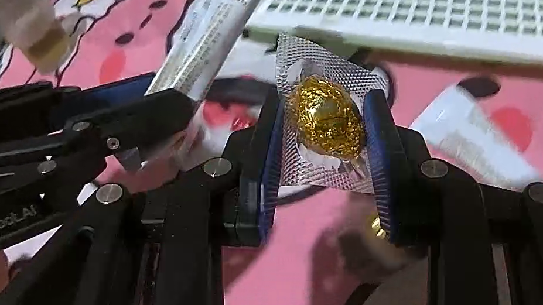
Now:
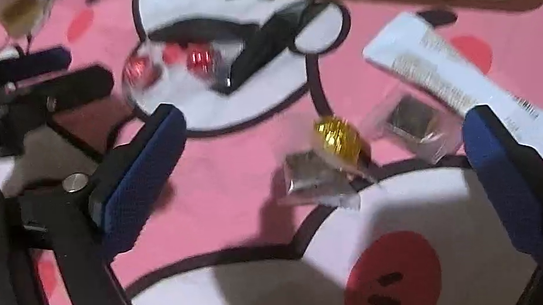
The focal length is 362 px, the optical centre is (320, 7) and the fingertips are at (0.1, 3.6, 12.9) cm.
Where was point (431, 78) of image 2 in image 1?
[477, 161]
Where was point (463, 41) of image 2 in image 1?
[505, 114]
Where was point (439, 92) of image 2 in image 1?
[484, 176]
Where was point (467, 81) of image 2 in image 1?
[511, 166]
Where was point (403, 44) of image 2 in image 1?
[451, 123]
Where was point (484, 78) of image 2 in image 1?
[524, 160]
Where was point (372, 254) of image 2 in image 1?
out of view
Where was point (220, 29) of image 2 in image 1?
[261, 92]
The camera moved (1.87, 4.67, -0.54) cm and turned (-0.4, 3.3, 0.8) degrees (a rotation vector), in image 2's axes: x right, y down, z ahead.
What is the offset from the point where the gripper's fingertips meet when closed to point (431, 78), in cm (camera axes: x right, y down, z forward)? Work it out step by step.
In image 1: (477, 161)
Lens distortion: too large to triangulate
Depth: about 19.1 cm
Right of the camera: about 6.2 cm
Down from the camera: about 3.9 cm
From the fingertips = (right, down, depth) - fingertips = (6.2, 3.9, 19.1) - (0.1, 3.6, 12.9) = (6.1, 0.3, 6.2) cm
Between the fingers? no
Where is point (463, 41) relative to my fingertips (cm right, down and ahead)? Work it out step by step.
In image 1: (505, 114)
Lens distortion: too large to triangulate
Depth: about 22.8 cm
Right of the camera: about 9.5 cm
Down from the camera: about 2.3 cm
From the fingertips = (right, down, depth) - fingertips = (9.5, 2.3, 22.8) - (0.1, 3.6, 12.9) = (9.4, -1.3, 9.9) cm
Between the fingers? no
